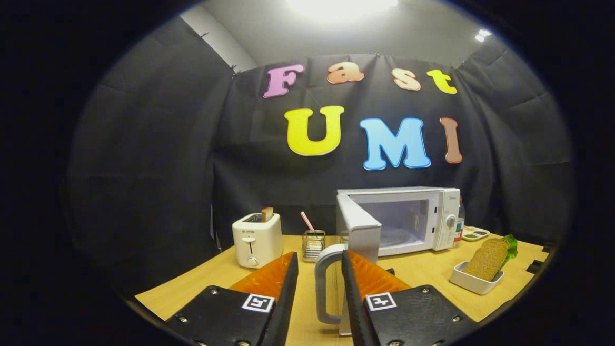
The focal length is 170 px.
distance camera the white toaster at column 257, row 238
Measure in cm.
Around 43.0 cm
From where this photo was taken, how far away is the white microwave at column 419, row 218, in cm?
Around 50.7 cm
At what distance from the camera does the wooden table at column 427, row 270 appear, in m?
Around 0.314 m
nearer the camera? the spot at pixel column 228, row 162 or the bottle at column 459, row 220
The bottle at column 459, row 220
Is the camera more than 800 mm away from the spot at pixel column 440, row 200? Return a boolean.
False
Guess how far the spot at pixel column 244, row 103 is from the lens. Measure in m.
Around 0.975 m
